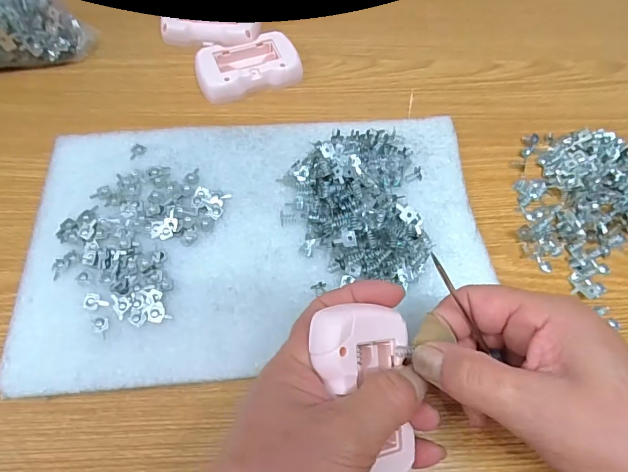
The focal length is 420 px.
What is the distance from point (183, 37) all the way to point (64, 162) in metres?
0.154

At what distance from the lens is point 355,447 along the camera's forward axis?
0.547 feet

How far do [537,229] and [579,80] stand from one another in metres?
0.178

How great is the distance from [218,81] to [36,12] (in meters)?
0.150

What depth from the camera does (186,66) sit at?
37.1cm

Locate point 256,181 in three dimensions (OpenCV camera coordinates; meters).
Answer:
(-0.042, -0.040, 0.310)

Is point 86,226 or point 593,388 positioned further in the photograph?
point 86,226

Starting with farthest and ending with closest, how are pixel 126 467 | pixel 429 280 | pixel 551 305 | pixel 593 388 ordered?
pixel 429 280
pixel 126 467
pixel 551 305
pixel 593 388

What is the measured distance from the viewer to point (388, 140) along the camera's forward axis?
1.058ft

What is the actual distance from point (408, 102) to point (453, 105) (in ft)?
0.130

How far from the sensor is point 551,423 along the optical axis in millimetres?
166

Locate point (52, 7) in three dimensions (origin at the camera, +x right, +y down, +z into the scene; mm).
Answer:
(-210, -183, 339)

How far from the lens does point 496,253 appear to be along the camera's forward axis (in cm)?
30.3

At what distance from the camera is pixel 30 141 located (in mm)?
329

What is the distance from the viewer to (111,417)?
244 millimetres

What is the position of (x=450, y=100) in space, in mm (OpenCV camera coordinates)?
(119, -118, 369)

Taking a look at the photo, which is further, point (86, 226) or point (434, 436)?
point (86, 226)

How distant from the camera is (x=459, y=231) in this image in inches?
11.81

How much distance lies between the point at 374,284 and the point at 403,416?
7.1 cm

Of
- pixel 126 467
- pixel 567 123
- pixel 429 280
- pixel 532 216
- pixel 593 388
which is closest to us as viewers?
pixel 593 388

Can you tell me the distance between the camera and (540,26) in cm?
41.9

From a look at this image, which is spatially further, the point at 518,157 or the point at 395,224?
the point at 518,157
